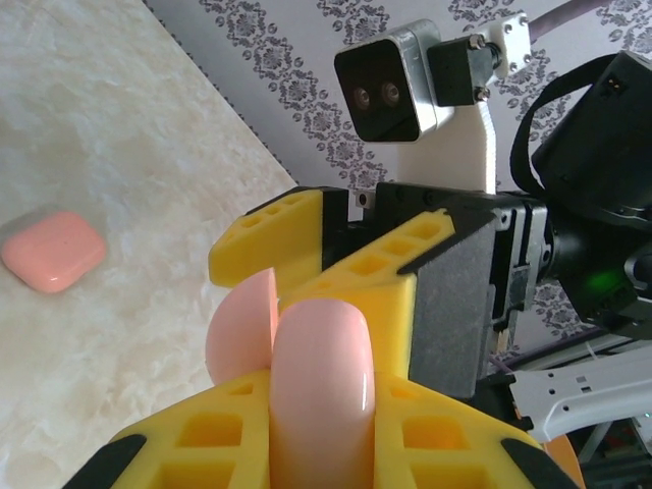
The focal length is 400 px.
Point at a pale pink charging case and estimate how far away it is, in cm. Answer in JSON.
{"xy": [321, 397], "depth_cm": 6.8}
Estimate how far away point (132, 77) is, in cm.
44.0
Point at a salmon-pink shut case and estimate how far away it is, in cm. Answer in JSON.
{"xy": [53, 251], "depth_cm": 25.7}
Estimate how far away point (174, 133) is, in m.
0.450
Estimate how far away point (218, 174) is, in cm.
47.6
